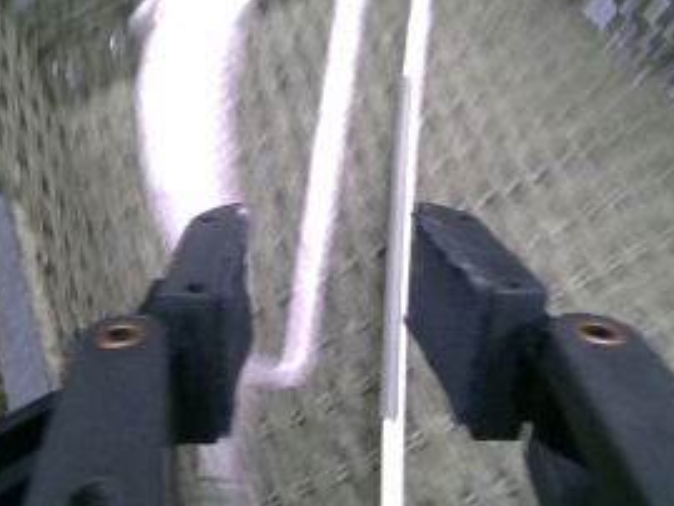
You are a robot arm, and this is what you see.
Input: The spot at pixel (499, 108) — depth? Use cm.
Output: 24.5 cm.
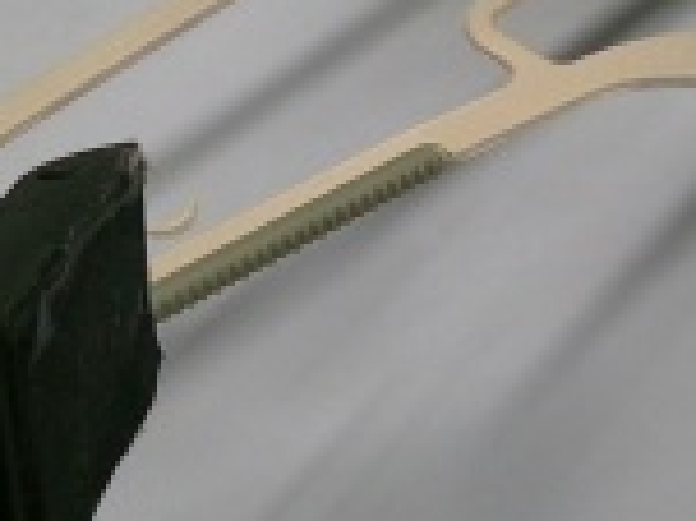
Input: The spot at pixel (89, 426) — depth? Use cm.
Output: 8.8 cm.
